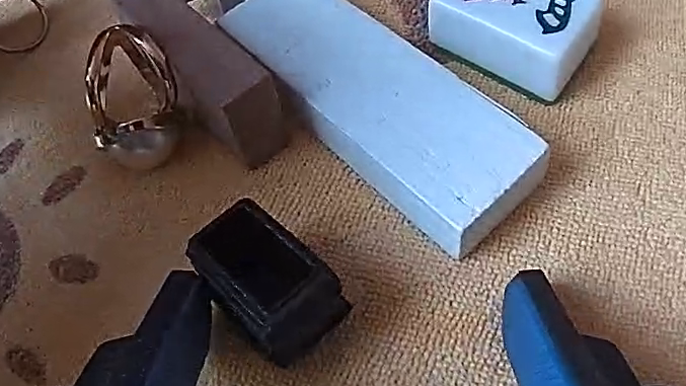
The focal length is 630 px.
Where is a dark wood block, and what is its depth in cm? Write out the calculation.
Pixel: (206, 66)
Edges: (179, 90), (229, 35)
Size in pixels = √((229 − 179)² + (90 − 35)²) = 74 px
True size ≈ 1.7 cm
Depth = focal length × true size ÷ size in pixels = 630 × 1.7 ÷ 74 = 14.5 cm
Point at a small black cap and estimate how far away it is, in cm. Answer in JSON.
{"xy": [272, 294], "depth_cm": 10.8}
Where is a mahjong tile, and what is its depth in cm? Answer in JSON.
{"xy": [513, 19], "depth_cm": 14.8}
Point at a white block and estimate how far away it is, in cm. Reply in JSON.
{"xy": [386, 104], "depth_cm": 14.1}
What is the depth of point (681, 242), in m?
0.126
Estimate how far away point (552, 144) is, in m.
0.146
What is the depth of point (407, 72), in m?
0.145
